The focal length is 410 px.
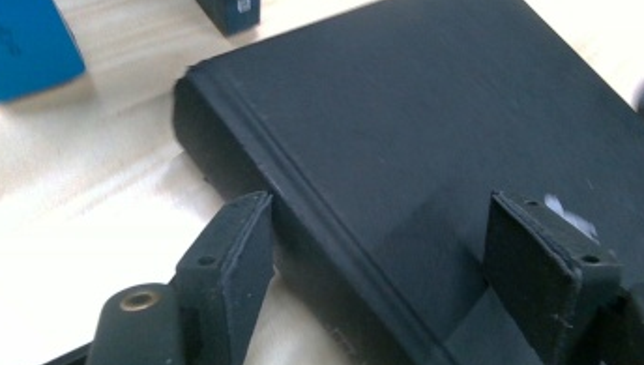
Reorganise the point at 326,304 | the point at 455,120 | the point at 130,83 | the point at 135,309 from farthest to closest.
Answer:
1. the point at 130,83
2. the point at 455,120
3. the point at 326,304
4. the point at 135,309

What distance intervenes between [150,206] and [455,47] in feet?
0.384

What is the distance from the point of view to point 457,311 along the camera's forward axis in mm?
88

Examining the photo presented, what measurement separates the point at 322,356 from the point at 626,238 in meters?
0.098

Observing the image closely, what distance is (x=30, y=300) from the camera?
110mm

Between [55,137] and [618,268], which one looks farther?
[55,137]

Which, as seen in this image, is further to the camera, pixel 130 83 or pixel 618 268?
pixel 130 83

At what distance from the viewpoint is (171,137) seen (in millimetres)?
143

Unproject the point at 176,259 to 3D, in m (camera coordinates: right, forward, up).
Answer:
(-0.044, 0.125, -0.023)

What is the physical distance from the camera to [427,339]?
83 millimetres

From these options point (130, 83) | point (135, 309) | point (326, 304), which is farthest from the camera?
point (130, 83)

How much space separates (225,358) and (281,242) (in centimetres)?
3.4

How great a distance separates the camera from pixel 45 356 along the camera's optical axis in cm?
10.5

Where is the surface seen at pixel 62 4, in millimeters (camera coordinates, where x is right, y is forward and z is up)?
(-96, 156, 66)

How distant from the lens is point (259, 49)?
108mm

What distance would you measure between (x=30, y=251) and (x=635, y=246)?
176 mm

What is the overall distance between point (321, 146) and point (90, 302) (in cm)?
7.8

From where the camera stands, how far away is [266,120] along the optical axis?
0.098m

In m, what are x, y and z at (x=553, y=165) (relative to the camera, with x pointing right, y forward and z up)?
(0.073, 0.125, 0.005)

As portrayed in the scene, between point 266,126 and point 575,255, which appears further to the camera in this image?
point 266,126

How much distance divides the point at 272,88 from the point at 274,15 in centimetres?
9.7

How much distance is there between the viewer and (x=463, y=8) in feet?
0.530

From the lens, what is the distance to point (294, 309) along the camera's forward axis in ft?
0.409
